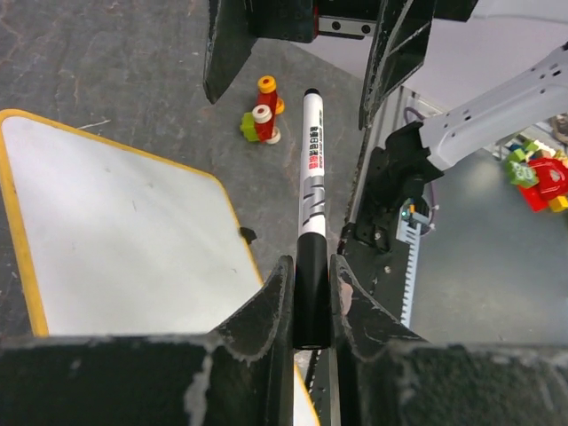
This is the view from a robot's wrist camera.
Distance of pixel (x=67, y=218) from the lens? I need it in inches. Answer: 11.5 in.
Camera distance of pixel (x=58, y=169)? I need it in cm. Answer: 30.9 cm.
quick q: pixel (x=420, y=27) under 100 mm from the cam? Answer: No.
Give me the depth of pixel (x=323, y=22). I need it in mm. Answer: 250 mm.
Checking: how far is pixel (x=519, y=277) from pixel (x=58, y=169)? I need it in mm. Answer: 719 mm.
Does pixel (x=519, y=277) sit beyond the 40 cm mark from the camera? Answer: Yes.
